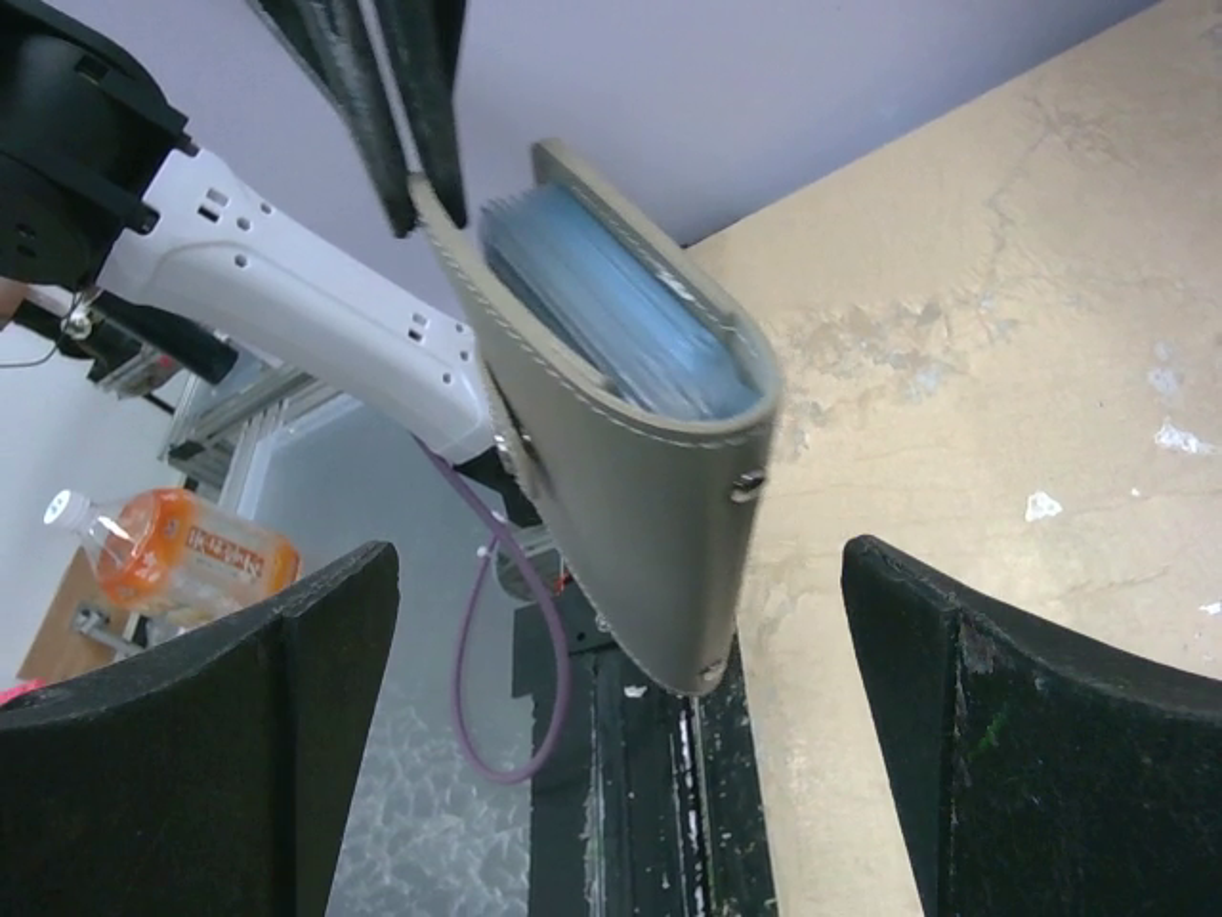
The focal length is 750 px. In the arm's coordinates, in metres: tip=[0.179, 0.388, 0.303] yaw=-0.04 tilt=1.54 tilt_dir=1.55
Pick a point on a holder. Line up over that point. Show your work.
Holder: pixel (640, 430)
Spot straight below the gripper: (617, 548)
Error right in the picture: about 0.028 m
Error up in the picture: about -0.009 m (measured parallel to the ground, though from here the point appears above the landing spot)
Picture right, in the arm's axes = (cos(yaw), sin(yaw)) = (cos(-0.04), sin(-0.04)) = (0.999, -0.040)
Picture up, in the arm's axes = (-sin(yaw), cos(yaw)) = (0.040, 0.999)
Move = error right * picture right + error up * picture up = 0.028 * (0.999, -0.040) + (-0.009) * (0.040, 0.999) = (0.028, -0.010) m
Target = tip + move = (0.179, 0.388) + (0.028, -0.010) = (0.207, 0.378) m
Distance to move = sqrt(0.028^2 + (-0.010)^2) = 0.030 m
Already lined up (within 0.02 m)? 0.030 >= 0.02, so no
